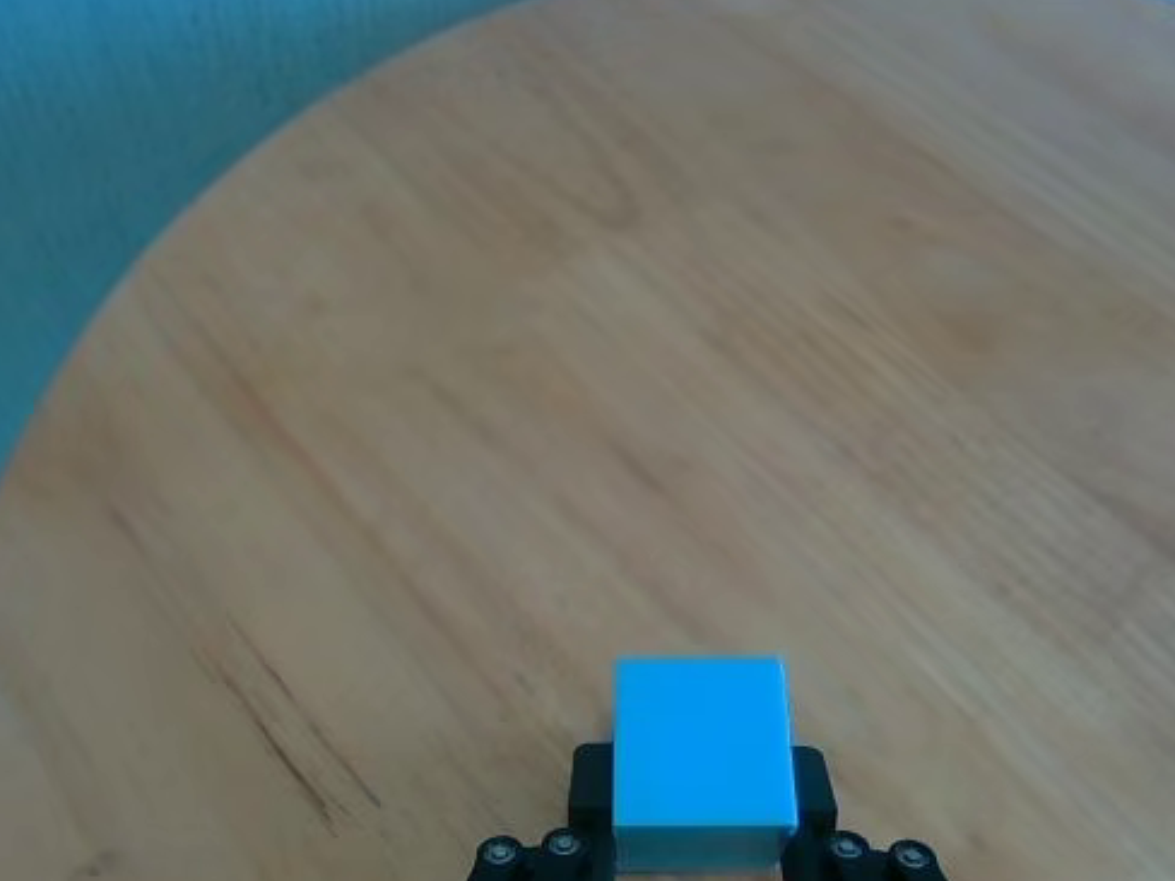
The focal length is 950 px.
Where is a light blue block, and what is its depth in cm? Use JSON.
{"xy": [701, 723], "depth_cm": 16.1}
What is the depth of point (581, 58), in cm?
32.1
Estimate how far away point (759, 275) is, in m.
0.274
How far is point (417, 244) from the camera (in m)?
0.264
